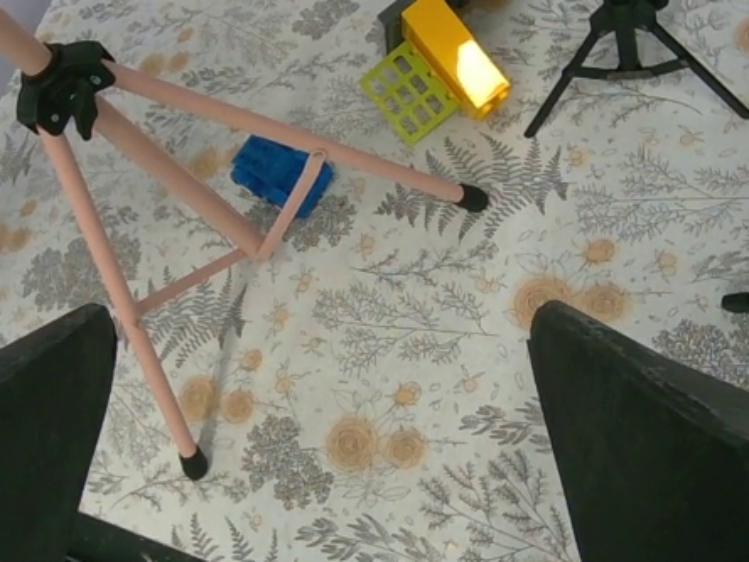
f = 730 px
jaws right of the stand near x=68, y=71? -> yep
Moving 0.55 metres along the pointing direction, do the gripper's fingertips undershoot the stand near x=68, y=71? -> nope
